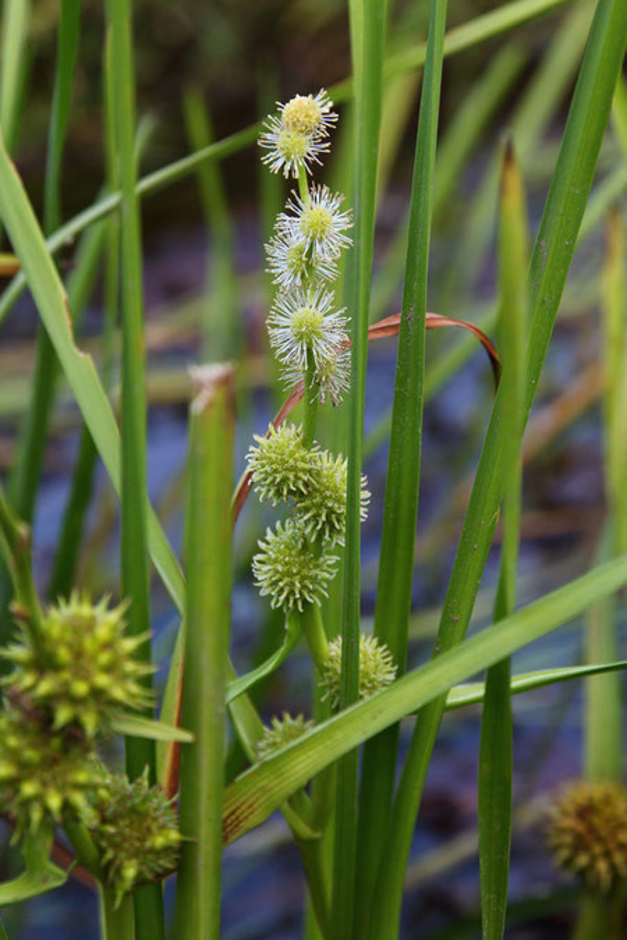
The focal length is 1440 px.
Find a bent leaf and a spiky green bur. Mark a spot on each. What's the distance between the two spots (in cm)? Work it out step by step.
Bent leaf: at (269, 662), depth ~ 27.1 cm
Spiky green bur: at (134, 833), depth ~ 25.3 cm
Offset in the image plane ~ 3.6 cm
Depth offset = 27.1 - 25.3 = 1.8 cm
Total distance = sqrt(offset in the image plane**2 + depth offset**2) = sqrt(3.6**2 + 1.8**2) = 4.0 cm
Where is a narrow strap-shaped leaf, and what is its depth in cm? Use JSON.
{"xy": [372, 333], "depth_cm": 30.9}
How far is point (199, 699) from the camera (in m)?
0.244
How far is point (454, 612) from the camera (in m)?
0.279
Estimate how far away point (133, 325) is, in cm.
25.8
